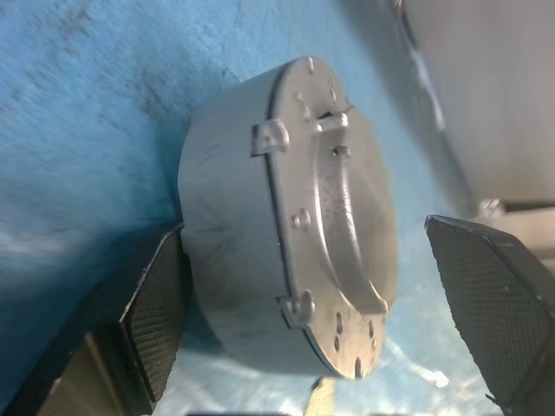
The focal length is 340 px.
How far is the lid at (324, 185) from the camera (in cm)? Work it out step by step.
Actual span: about 8.6 cm
Edge pixels: (300, 59), (360, 376)
Span in pixels = sqrt((360 - 300)^2 + (376 - 59)^2) = 323 px
Distance = focal length * actual span / span in pixels = 340 * 8.6 / 323 = 9.1 cm
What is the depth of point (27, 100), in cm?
7.0
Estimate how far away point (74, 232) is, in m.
0.074
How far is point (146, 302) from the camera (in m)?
0.066
